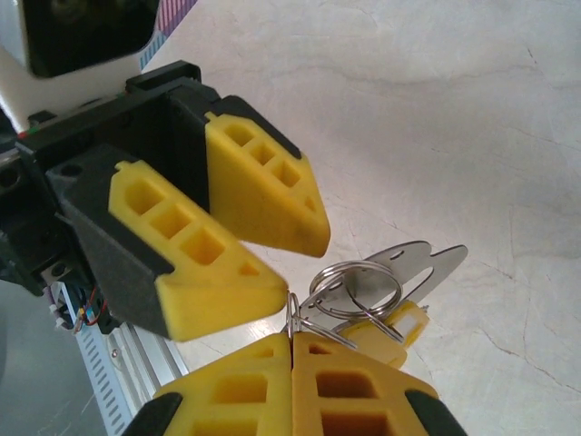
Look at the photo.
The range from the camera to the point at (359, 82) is 39 cm.
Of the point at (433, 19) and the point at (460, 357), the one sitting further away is the point at (433, 19).
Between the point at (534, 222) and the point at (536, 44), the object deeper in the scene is the point at (536, 44).
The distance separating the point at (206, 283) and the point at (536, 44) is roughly 37 cm.
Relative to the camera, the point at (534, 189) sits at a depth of 28 cm.
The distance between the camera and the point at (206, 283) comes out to 10 cm.
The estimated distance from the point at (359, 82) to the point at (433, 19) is 10 cm.
